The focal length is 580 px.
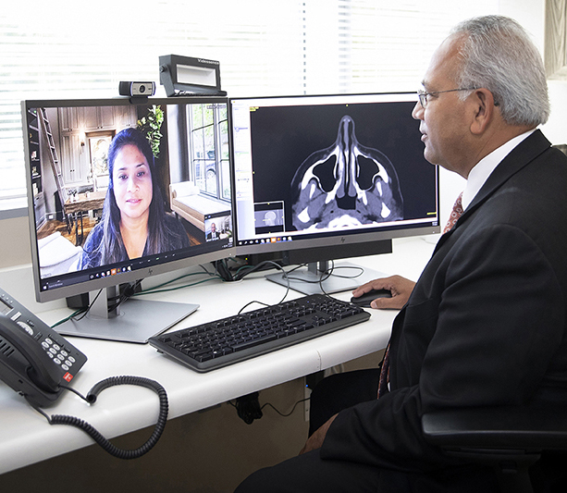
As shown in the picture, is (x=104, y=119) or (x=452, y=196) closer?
(x=104, y=119)

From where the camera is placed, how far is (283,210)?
173cm

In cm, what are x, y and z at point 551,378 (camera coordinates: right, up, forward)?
(48, -24, 103)

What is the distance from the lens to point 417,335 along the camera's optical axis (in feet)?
3.84

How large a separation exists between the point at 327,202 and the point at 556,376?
0.90 meters

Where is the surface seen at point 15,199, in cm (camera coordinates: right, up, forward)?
(-81, 14, 174)

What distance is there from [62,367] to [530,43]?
3.81ft

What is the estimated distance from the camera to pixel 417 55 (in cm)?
270

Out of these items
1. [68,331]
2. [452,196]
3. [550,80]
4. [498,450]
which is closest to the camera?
[498,450]

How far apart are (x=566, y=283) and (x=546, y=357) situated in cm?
13

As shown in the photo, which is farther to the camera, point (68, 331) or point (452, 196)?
point (452, 196)

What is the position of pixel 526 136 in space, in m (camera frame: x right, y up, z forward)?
(0.51, 0.23, 1.21)

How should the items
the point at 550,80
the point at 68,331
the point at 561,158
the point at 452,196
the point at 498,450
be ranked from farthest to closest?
the point at 550,80 > the point at 452,196 > the point at 68,331 > the point at 561,158 > the point at 498,450

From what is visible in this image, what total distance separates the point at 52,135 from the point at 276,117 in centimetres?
65

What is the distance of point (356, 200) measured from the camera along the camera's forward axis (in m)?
1.79

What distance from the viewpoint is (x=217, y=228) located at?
164 centimetres

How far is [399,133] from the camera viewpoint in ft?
5.97

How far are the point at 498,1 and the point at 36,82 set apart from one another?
2184mm

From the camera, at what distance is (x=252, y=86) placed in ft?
7.42

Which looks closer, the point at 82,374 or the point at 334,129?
the point at 82,374

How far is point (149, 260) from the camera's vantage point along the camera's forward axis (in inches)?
57.9

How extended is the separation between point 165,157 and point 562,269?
38.4 inches

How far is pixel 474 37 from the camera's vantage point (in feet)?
3.98
